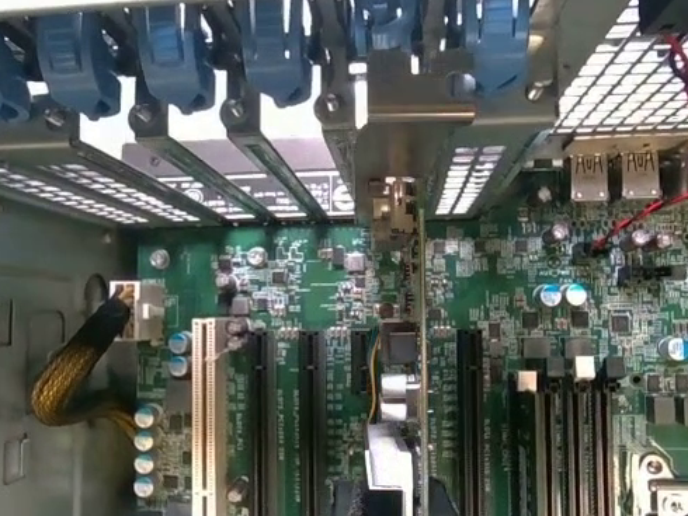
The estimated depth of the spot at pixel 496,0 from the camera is 0.097 m.
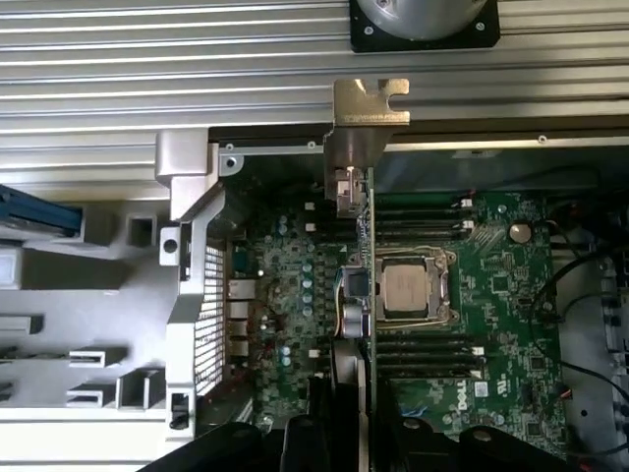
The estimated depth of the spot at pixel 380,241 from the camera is 0.373 m.
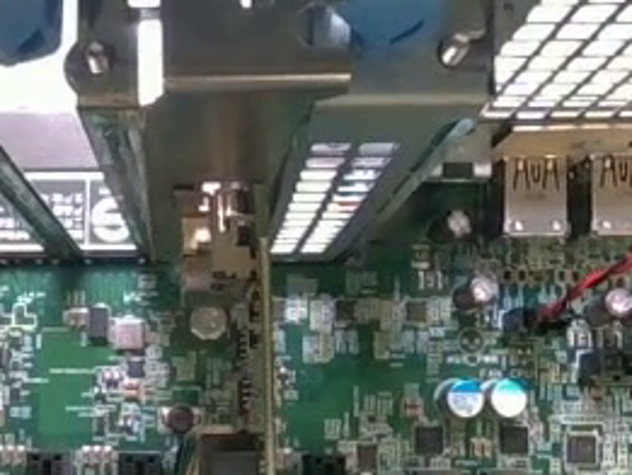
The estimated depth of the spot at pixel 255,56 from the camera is 0.111 m.
